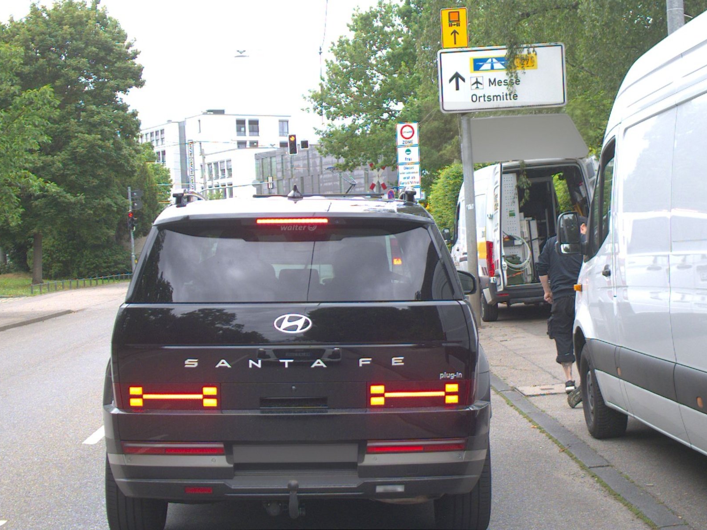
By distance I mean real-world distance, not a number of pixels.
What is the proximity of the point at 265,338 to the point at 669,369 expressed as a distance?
8.78 feet

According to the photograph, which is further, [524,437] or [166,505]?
[524,437]

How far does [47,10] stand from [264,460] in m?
57.0

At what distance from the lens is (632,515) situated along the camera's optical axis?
828cm

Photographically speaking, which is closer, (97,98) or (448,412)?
(448,412)

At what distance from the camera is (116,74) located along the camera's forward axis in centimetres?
6003

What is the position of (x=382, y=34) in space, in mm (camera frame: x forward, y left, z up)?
(63784, -1221, 9658)

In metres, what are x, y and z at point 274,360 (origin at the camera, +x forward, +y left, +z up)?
(6.53, 0.34, -0.41)

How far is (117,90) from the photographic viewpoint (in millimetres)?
59960

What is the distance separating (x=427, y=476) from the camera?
6664 millimetres

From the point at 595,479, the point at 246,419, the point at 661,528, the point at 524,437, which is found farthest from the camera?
the point at 524,437

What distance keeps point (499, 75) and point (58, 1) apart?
134 ft

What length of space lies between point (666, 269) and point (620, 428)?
253cm

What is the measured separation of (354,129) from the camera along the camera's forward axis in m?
68.6

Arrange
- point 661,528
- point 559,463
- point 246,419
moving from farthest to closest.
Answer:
point 559,463
point 661,528
point 246,419

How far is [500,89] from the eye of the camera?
23990 mm

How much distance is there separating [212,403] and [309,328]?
0.56 meters

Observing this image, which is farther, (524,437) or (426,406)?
(524,437)

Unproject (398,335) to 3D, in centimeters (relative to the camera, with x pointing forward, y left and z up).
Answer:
(664, -20, -31)

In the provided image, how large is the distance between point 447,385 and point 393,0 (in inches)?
2286

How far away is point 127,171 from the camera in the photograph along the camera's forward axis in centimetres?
6062

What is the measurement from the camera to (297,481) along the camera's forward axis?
21.9 ft

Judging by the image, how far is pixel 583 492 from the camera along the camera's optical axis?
9.14 m
